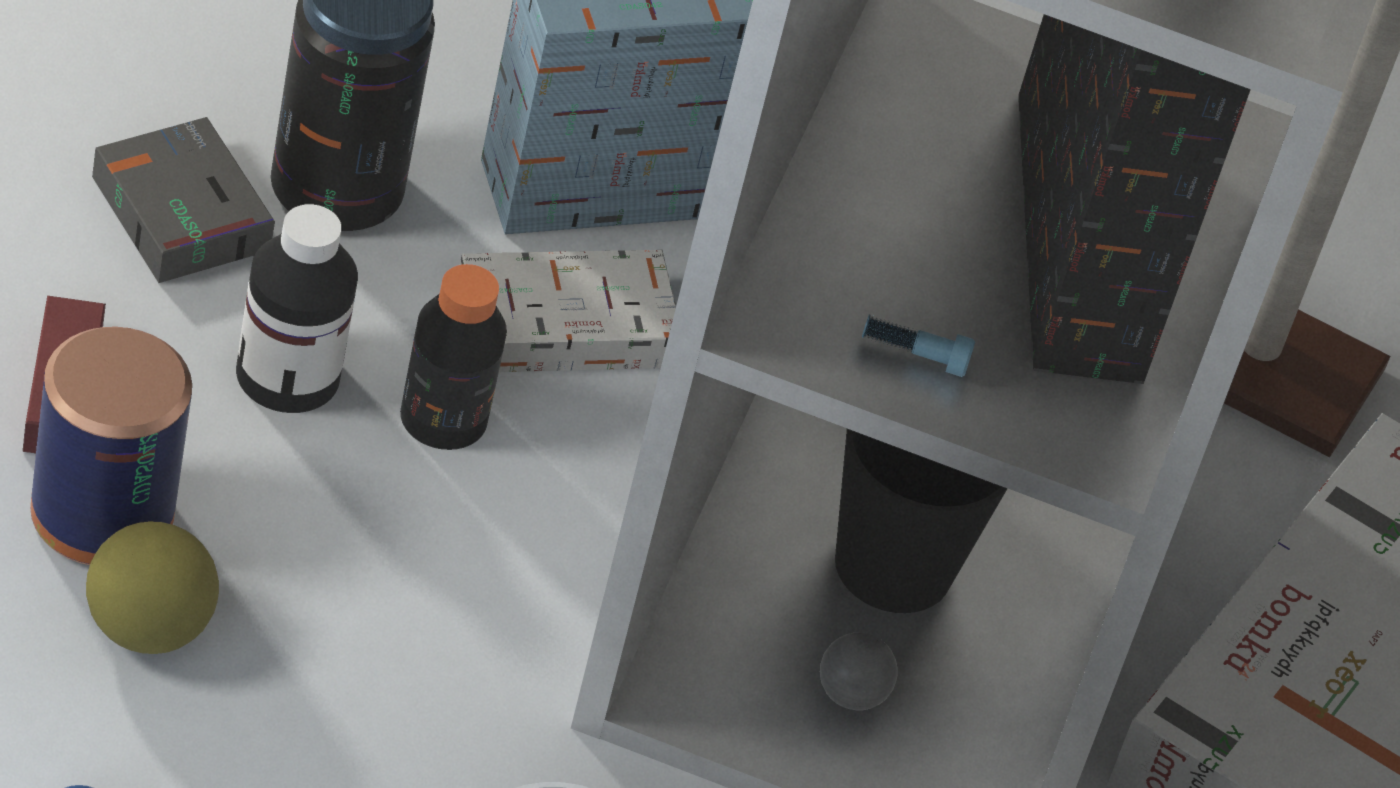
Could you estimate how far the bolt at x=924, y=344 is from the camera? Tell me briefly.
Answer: Looks like 2.24 m.
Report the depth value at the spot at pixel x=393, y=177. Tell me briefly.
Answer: The camera is 2.64 m from the spot at pixel x=393, y=177.
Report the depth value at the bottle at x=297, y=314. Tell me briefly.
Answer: The depth is 2.51 m.
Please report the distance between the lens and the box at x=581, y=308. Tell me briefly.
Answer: 2.62 m or so.
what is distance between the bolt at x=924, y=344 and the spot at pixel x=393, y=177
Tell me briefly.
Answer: Around 0.49 m, point to point.
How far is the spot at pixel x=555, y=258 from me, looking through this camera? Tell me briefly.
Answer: 2.64 m from the camera.
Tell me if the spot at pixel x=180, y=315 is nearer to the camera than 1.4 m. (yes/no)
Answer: No.
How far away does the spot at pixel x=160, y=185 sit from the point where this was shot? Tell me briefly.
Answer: Approximately 2.62 m.
